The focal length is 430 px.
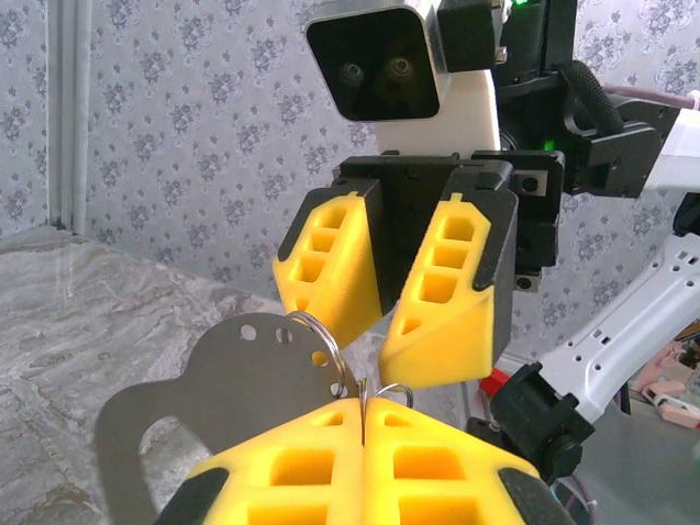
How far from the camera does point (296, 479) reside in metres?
0.07

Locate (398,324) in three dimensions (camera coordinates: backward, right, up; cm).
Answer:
(-12.4, 1.4, -1.8)

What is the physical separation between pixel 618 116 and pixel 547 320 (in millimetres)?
566

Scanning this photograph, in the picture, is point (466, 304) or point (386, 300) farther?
point (386, 300)

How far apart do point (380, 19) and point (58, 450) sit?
17.40 inches

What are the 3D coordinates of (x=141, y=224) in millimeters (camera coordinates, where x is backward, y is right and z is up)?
(-791, -383, 69)

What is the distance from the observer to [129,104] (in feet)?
2.34

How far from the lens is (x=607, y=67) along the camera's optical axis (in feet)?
1.96

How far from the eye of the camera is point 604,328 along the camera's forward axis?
40.7 centimetres

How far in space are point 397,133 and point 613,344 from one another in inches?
13.45

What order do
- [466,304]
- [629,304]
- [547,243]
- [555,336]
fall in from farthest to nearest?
1. [555,336]
2. [629,304]
3. [547,243]
4. [466,304]

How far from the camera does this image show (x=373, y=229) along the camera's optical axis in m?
0.17

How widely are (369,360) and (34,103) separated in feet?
2.15

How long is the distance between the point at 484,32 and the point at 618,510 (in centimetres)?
58.1

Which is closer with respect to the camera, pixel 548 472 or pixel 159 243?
pixel 548 472

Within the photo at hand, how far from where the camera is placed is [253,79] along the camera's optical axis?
2.207 ft

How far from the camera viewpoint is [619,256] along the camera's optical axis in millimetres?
682

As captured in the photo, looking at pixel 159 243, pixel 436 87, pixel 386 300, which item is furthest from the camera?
pixel 159 243

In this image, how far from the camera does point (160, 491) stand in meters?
0.38

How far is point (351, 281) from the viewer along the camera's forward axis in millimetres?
156

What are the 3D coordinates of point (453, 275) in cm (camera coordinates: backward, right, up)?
(-12.9, 3.1, -0.4)

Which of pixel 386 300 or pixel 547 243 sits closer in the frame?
pixel 547 243

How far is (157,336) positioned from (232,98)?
38.6cm
